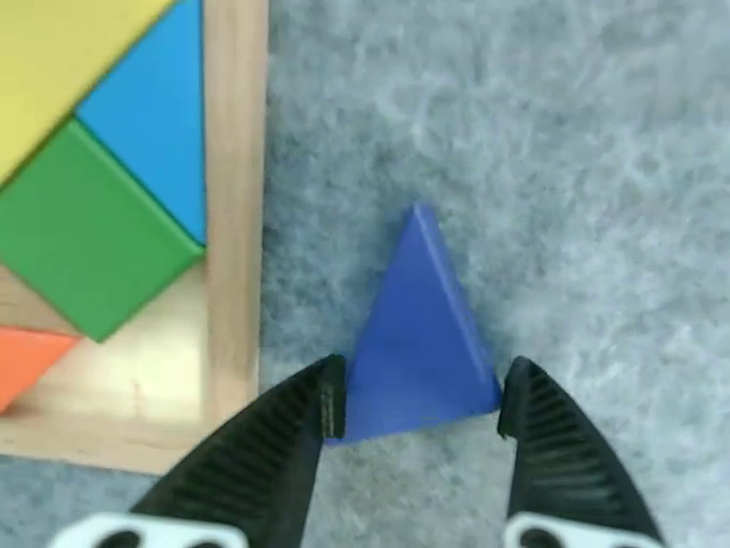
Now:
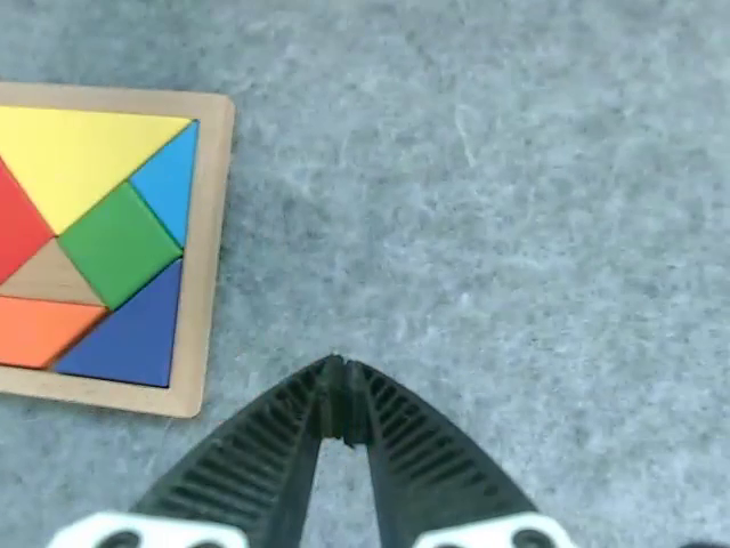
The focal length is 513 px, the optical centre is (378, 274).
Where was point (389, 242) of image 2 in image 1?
[563, 232]
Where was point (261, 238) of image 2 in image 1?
[335, 215]
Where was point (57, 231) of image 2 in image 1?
out of view
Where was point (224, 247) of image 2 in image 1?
[269, 228]
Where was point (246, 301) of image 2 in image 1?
[315, 315]
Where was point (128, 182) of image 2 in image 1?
[76, 118]
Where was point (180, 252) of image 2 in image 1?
[199, 249]
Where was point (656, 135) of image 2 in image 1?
out of view
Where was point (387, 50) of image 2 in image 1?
out of view
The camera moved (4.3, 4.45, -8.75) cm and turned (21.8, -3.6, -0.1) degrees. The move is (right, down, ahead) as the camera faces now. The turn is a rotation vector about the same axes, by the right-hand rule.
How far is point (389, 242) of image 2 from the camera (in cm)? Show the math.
Match in image 1: (563, 232)
Lens distortion: small
With the camera's turn undone = (563, 232) rotated by (-21.8, 3.6, 0.1) degrees = (610, 434)
Disparity in x = 610 - 389 = 221 px
Pixels from centre = 610 - 378 = 232 px
Depth = (focal length · move right - pixels from centre · move ahead) / disparity = (513 · 4.3 - 232 · (-8.75)) / 221 = (2205.9 - (-2030)) / 221 = 4235.9 / 221 = 19.2 cm
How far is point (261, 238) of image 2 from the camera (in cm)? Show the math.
Match in image 1: (335, 215)
Lens distortion: small
With the camera's turn undone = (335, 215) rotated by (-21.8, 3.6, 0.1) degrees = (367, 414)
Disparity in y = 414 - 238 = 176 px
Pixels from centre = 414 - 274 = 140 px
Depth = (focal length · move down - pixels from centre · move ahead) / disparity = (513 · 4.45 - 140 · (-8.75)) / 176 = (2282.85 - (-1225)) / 176 = 3507.85 / 176 = 19.9 cm
